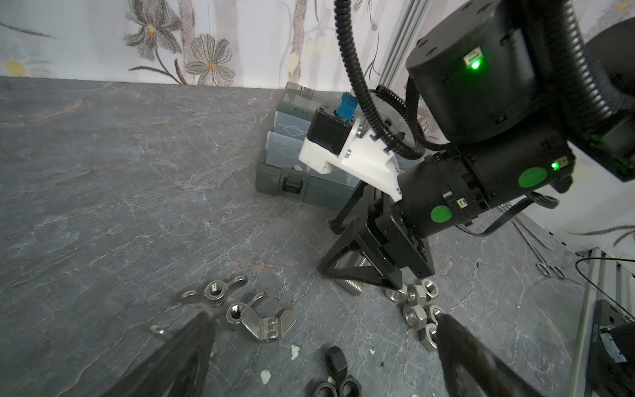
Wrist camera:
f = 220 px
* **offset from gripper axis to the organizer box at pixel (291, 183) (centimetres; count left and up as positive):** +4.2, -3.3
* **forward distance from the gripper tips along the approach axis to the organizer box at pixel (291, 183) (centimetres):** 21.0
